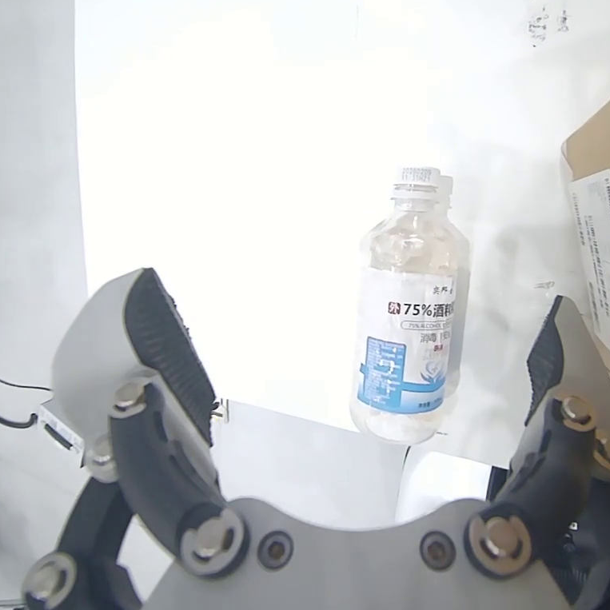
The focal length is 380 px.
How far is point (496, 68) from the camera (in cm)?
24.8
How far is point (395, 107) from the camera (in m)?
0.271
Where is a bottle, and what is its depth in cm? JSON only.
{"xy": [412, 258], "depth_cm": 23.0}
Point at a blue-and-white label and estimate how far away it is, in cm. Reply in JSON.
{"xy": [405, 316], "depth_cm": 23.0}
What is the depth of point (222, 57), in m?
0.302
